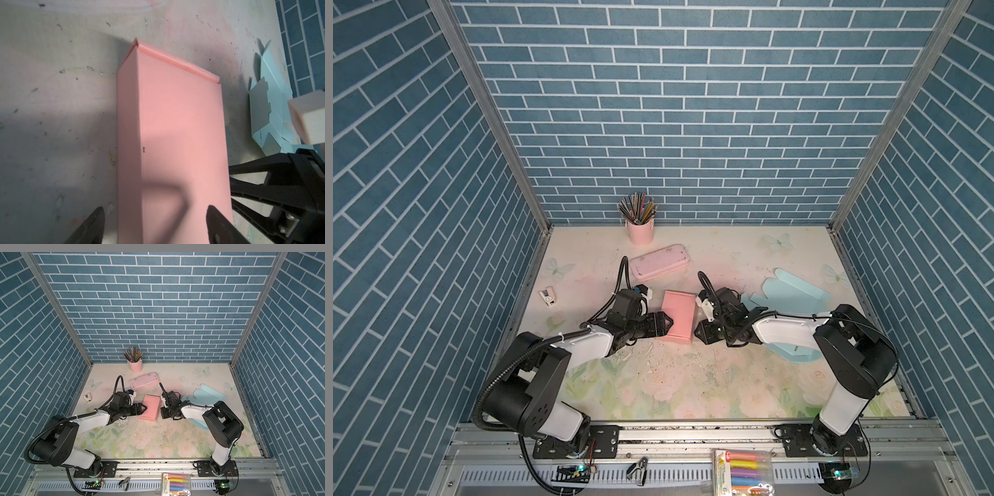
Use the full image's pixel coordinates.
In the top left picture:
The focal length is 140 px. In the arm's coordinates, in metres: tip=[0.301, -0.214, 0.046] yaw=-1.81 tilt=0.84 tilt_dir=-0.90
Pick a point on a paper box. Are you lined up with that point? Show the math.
Paper box: at (175, 126)
Going straight down, the gripper lands at: (153, 213)
Error right in the image ≈ 0.018 m
Error up in the image ≈ 0.057 m
Image right, in the arm's axes = (cos(yaw), sin(yaw)) = (cos(-1.81), sin(-1.81)) = (-0.237, -0.972)
Image up, in the arm's axes = (-sin(yaw), cos(yaw)) = (0.972, -0.237)
Move = error right · image right + error up · image up = 0.018 · (-0.237, -0.972) + 0.057 · (0.972, -0.237) = (0.051, -0.031) m
Target = tip + move = (0.301, -0.214) + (0.051, -0.031) = (0.352, -0.245) m
Length of the move = √(0.051² + (-0.031)²) = 0.060 m
Lined up (within 0.02 m)? 0.060 ≥ 0.02, so no
